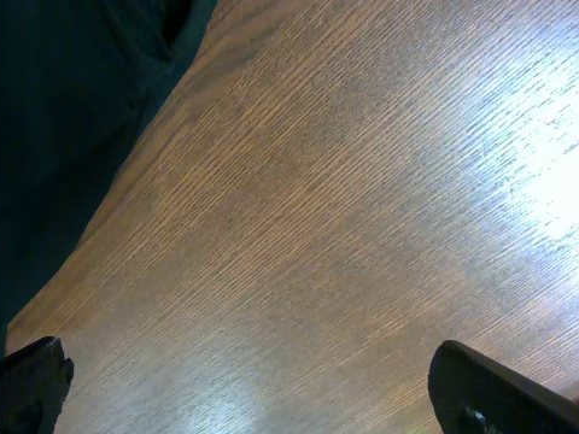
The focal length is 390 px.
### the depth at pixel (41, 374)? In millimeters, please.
78

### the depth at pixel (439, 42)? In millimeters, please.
200

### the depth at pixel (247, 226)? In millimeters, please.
235

